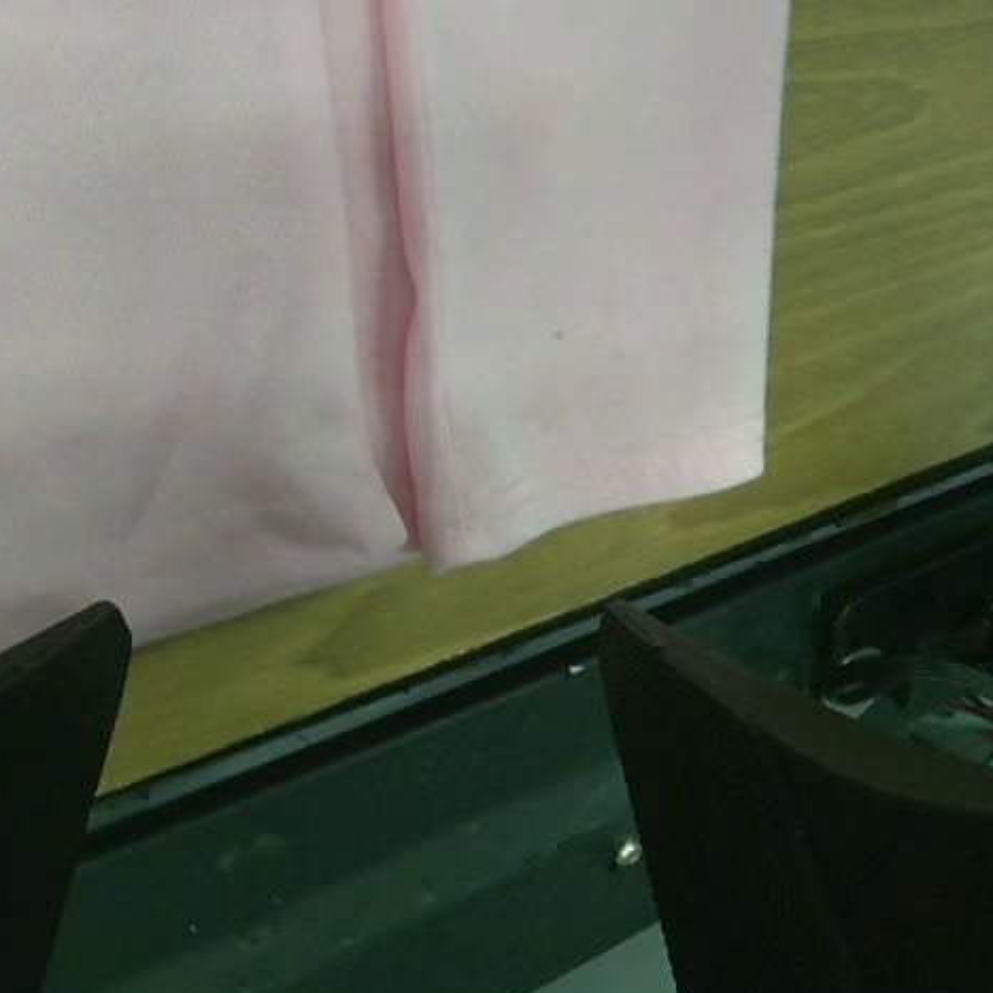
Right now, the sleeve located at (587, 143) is 114 mm from the gripper tips.
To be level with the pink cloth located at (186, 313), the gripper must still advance 48 mm.
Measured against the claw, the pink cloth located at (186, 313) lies left.
